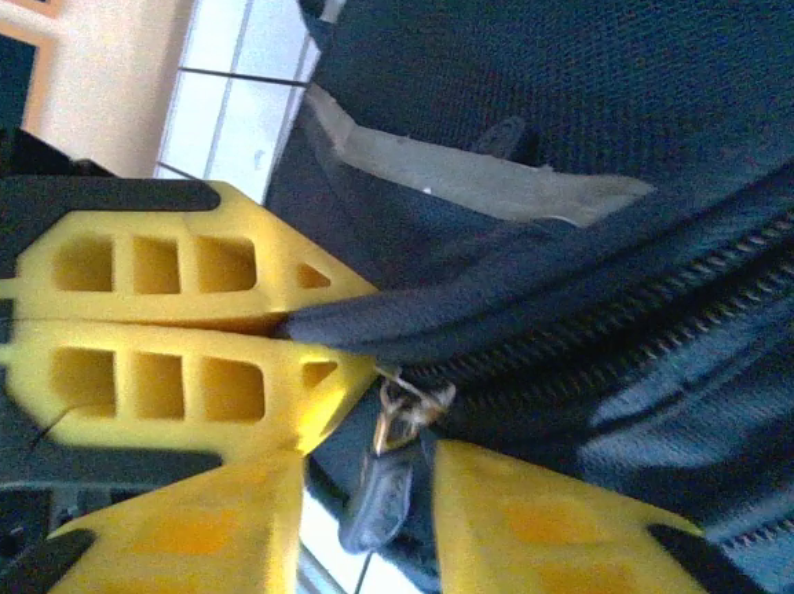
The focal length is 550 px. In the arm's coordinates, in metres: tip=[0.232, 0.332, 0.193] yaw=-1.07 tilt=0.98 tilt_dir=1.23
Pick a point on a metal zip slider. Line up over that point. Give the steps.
Metal zip slider: pixel (376, 510)
Going straight down, the gripper lands at: (379, 470)
Offset right in the picture ≈ -0.003 m
Offset up in the picture ≈ -0.007 m
Picture right, in the arm's axes = (cos(yaw), sin(yaw)) = (cos(-1.07), sin(-1.07)) = (0.480, -0.877)
Picture up, in the arm's axes = (-sin(yaw), cos(yaw)) = (0.877, 0.480)
Move = offset right × picture right + offset up × picture up = -0.003 × (0.480, -0.877) + (-0.007) × (0.877, 0.480) = (-0.008, -0.001) m
Target = tip + move = (0.232, 0.332) + (-0.008, -0.001) = (0.224, 0.331) m
Distance to move = √((-0.008)² + (-0.001)²) = 0.008 m
Lined up to begin with (within 0.02 m)? 0.008 < 0.02, so yes
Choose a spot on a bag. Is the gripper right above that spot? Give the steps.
Bag: pixel (615, 352)
Going straight down, the gripper lands at: (379, 470)
Offset right in the picture ≈ 0.042 m
Offset up in the picture ≈ 0.018 m
Picture right, in the arm's axes = (cos(yaw), sin(yaw)) = (cos(-1.07), sin(-1.07)) = (0.480, -0.877)
Picture up, in the arm's axes = (-sin(yaw), cos(yaw)) = (0.877, 0.480)
Move = offset right × picture right + offset up × picture up = 0.042 × (0.480, -0.877) + 0.018 × (0.877, 0.480) = (0.036, -0.028) m
Target = tip + move = (0.232, 0.332) + (0.036, -0.028) = (0.268, 0.304) m
Distance to move = √(0.036² + (-0.028)²) = 0.046 m
Lined up (within 0.02 m)? 0.046 ≥ 0.02, so no
